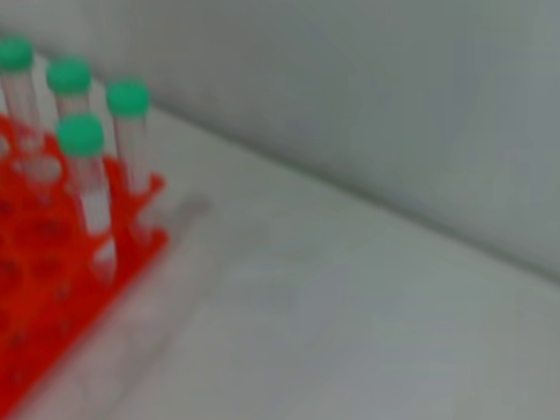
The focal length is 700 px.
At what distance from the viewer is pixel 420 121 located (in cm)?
38.0

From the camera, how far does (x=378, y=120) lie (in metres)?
0.396

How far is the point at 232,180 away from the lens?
1.444 ft

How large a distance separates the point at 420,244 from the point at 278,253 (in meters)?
0.084

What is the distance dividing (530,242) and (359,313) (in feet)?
0.355

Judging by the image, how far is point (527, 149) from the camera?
0.357m

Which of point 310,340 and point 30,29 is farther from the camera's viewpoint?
point 30,29

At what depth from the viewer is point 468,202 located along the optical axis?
398mm

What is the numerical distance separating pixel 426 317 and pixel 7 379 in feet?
0.685

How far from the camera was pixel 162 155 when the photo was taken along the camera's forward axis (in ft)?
1.500

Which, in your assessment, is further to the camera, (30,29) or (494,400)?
(30,29)

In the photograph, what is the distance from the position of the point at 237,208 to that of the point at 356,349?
0.115 m

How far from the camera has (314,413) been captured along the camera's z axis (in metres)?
0.335

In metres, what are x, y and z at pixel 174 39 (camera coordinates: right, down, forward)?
(-0.065, -0.106, 0.444)

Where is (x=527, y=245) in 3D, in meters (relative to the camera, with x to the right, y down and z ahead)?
(0.142, 0.020, 0.396)

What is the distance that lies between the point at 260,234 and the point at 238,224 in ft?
0.049

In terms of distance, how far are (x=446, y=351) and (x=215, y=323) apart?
121 mm

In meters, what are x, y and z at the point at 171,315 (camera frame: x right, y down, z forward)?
(-0.057, 0.055, 0.368)

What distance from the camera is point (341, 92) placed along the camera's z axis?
1.316 feet

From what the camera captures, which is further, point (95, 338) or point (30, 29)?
point (30, 29)

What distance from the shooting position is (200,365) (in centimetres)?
34.9
